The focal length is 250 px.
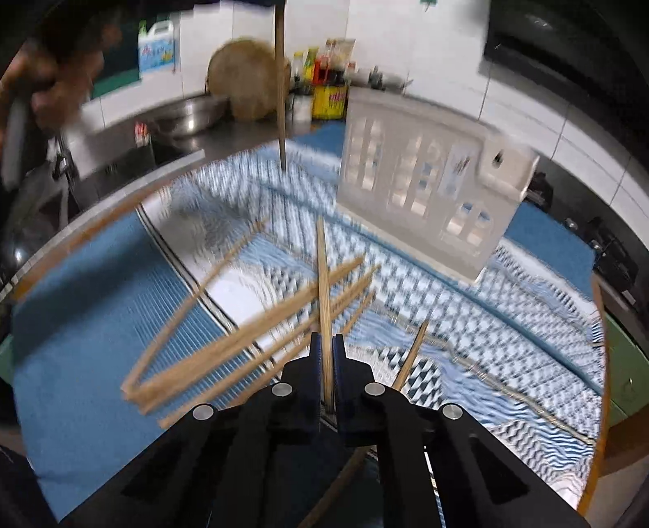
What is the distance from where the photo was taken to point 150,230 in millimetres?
269

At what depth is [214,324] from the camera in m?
0.188

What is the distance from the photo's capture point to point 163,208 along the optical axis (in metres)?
0.304

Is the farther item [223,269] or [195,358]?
[223,269]

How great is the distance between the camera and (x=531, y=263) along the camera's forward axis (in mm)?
272

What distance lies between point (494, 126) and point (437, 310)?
921mm

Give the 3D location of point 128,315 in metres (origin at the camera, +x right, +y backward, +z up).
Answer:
(-0.185, -0.183, -0.046)

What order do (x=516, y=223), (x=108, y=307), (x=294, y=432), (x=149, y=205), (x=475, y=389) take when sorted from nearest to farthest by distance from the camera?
1. (x=294, y=432)
2. (x=475, y=389)
3. (x=108, y=307)
4. (x=149, y=205)
5. (x=516, y=223)

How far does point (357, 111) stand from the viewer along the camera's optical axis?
8.54 inches

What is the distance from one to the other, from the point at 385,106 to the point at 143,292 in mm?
289

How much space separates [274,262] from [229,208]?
0.379 feet

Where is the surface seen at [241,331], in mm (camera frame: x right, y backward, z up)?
(-64, -181, -51)

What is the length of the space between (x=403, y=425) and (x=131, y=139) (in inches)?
37.65

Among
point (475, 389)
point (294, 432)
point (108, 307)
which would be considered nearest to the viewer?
point (294, 432)

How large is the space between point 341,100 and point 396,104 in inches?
25.39

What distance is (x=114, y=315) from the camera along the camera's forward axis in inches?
7.09

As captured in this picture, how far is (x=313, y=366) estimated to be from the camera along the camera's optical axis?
0.096 metres

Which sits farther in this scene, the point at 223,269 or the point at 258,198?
the point at 258,198

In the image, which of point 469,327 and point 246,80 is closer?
point 469,327

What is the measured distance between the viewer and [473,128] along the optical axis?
0.496 feet

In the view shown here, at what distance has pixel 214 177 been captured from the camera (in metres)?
0.356

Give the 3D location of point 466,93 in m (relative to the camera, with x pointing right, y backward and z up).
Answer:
(0.537, -0.689, 0.662)

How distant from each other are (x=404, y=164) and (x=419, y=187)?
2.5 cm
